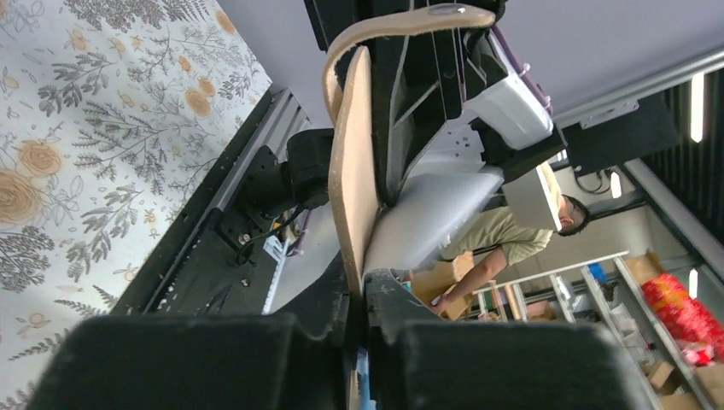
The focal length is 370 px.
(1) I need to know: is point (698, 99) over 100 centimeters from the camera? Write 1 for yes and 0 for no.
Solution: 1
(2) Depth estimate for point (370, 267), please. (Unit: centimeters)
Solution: Approximately 11.9 centimeters.
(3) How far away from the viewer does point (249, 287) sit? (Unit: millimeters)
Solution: It's about 443 millimeters away.
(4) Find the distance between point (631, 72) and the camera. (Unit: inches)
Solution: Approximately 28.2 inches.
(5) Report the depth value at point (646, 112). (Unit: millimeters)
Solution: Around 830 millimeters.
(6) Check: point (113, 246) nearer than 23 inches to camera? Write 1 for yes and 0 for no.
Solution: 1
